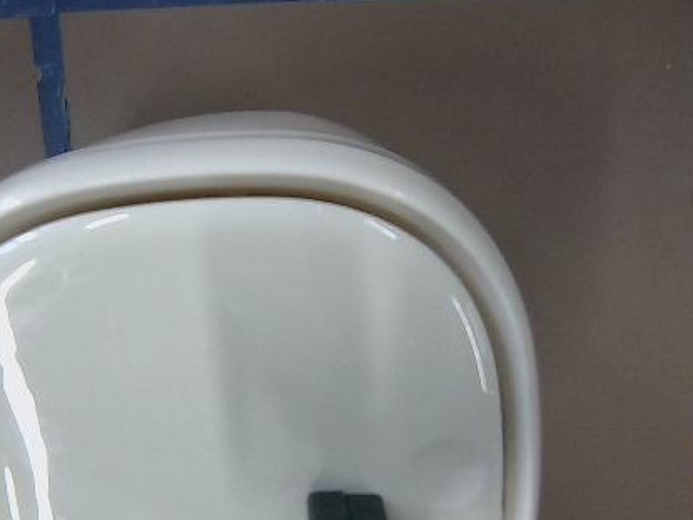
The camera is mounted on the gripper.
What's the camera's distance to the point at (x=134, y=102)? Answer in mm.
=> 260 mm
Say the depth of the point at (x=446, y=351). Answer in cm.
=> 14.9 cm
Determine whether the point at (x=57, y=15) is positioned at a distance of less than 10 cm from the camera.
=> no
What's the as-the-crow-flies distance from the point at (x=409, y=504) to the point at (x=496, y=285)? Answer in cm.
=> 4.8 cm
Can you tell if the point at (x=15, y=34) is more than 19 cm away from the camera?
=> yes
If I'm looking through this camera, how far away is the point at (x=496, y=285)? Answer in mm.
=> 150 mm
